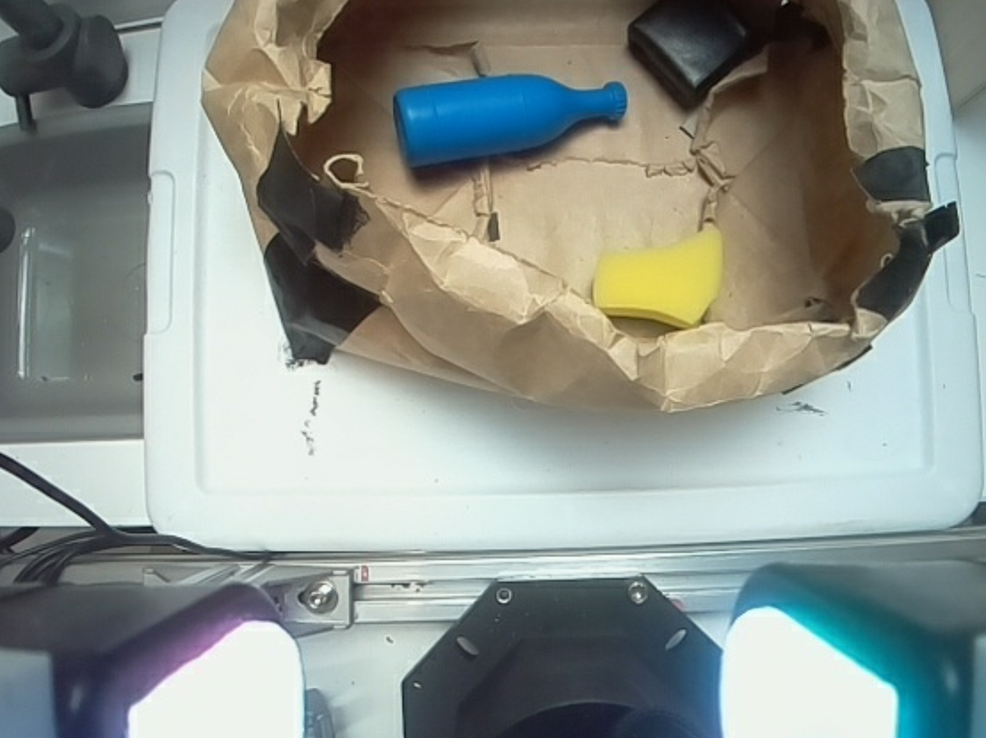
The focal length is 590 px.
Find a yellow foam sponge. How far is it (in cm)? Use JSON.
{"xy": [661, 280], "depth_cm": 25.5}
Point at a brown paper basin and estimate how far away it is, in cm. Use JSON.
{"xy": [486, 280], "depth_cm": 16.8}
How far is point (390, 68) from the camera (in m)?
0.290
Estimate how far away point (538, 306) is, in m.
0.166
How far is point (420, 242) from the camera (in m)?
0.166
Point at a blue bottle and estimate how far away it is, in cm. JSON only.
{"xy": [506, 118], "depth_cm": 25.9}
